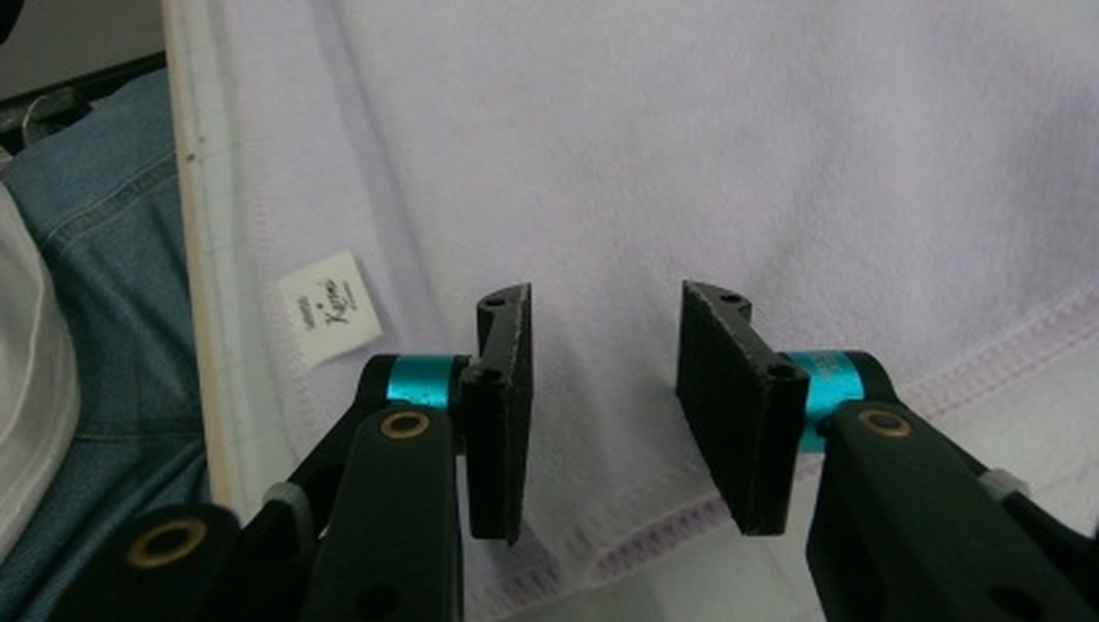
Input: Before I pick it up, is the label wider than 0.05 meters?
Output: no
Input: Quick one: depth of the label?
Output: The label sits about 0.150 meters away.
